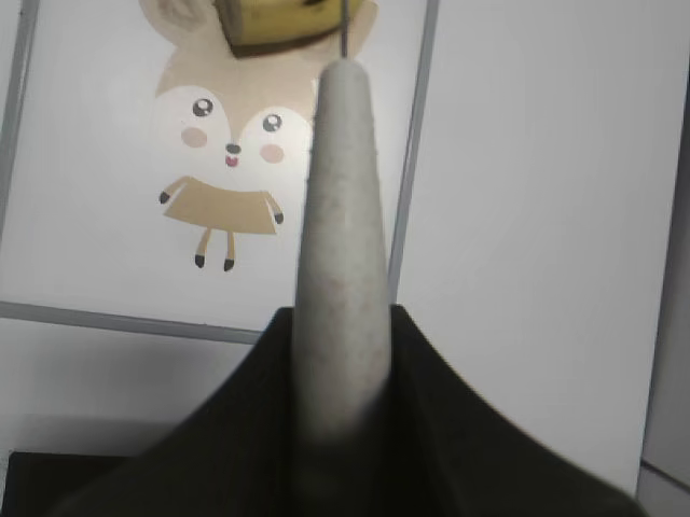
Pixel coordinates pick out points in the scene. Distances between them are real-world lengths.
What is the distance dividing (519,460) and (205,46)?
0.291 m

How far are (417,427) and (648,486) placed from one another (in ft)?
1.330

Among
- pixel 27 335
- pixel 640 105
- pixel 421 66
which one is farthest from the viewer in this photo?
pixel 640 105

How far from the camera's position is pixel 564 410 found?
368mm

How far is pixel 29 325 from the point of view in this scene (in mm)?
282

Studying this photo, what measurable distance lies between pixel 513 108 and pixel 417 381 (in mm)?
307

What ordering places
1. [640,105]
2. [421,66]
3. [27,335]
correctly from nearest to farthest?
[27,335] → [421,66] → [640,105]

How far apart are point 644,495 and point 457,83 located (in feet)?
1.067

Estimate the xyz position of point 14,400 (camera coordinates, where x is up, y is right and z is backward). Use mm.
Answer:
(-86, -176, -282)

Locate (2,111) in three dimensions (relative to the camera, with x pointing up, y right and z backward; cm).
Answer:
(6.6, -17.9, -27.7)

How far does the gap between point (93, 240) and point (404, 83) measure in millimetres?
204

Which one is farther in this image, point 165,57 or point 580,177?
point 580,177

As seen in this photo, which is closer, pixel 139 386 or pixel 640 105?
pixel 139 386

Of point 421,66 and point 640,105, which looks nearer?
point 421,66

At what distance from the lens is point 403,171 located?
33.3cm

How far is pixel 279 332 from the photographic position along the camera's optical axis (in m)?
0.104

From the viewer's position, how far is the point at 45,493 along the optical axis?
0.280 metres

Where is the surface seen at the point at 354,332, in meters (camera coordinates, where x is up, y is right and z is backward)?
(-0.016, 0.001, -0.091)

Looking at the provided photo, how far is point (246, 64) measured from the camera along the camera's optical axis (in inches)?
12.06

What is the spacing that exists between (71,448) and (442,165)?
27.0cm

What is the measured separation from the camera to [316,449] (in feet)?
0.287

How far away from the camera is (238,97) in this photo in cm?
30.6

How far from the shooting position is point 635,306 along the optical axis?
0.381 m
